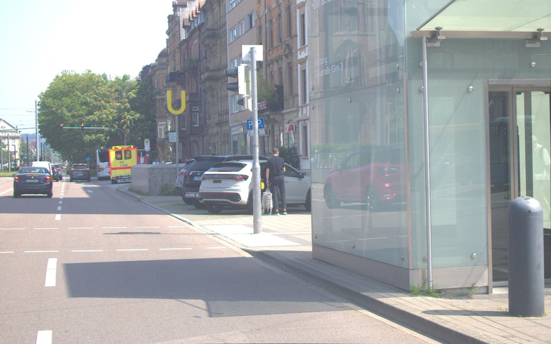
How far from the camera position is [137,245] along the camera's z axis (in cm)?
1678

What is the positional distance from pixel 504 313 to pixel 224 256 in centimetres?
656

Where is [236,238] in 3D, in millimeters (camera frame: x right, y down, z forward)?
(-678, 1269, 18005)

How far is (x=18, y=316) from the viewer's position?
9.42 m

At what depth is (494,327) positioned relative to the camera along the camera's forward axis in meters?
8.07

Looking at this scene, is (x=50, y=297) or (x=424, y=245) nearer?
(x=424, y=245)

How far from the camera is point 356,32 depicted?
37.2ft

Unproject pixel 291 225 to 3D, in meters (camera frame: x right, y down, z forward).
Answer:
(0.40, 1.26, 22.12)

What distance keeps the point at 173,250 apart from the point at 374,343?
798 centimetres

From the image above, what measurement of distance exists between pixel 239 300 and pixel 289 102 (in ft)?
185

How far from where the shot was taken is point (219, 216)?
25.7 m

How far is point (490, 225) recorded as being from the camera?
32.5 ft

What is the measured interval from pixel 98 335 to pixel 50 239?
993cm

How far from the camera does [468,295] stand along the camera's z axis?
388 inches

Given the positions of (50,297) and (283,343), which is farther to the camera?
(50,297)

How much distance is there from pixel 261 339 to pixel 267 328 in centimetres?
50

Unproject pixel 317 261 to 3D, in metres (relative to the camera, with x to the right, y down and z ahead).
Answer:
(0.57, 1.21, 12.92)

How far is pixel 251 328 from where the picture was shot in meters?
8.65

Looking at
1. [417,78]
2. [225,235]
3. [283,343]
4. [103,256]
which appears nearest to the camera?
[283,343]

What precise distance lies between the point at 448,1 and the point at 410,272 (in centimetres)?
270

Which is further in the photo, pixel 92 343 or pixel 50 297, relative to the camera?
pixel 50 297

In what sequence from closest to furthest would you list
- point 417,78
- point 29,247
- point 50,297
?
point 417,78 → point 50,297 → point 29,247

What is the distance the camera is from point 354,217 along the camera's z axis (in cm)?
1155
